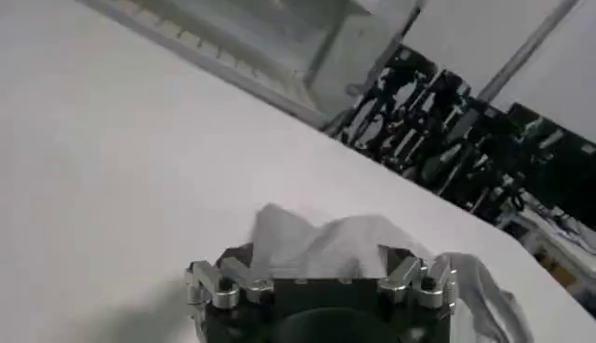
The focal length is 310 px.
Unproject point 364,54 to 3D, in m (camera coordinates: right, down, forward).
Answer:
(0.212, -0.391, 0.990)

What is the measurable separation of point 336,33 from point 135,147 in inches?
42.55

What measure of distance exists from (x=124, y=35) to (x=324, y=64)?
85.2 cm

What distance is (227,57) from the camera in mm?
954

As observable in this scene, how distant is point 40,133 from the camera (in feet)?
0.758

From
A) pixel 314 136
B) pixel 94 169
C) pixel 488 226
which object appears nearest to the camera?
pixel 94 169

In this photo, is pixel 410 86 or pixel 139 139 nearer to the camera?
pixel 139 139

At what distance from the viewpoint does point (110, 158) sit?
250 millimetres

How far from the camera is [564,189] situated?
59.14 inches

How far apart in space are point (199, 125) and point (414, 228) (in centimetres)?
36.3

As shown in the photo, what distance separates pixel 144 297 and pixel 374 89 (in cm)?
115.5

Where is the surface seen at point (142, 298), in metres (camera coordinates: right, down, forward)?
(-0.091, 0.072, 0.178)

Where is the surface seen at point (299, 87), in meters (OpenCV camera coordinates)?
(0.002, -0.333, 1.158)

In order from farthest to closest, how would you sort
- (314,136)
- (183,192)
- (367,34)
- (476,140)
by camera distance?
(476,140) → (367,34) → (314,136) → (183,192)

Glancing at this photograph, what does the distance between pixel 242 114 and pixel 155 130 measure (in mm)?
183

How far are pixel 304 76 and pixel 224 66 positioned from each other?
1.563ft

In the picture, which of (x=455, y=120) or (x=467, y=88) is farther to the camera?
(x=455, y=120)

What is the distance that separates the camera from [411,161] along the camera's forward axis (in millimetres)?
1499

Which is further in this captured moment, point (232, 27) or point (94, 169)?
point (232, 27)

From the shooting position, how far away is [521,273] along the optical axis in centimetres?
62.2

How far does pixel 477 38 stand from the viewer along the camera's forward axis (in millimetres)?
1601

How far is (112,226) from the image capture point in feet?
0.669

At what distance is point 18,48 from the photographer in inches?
11.72
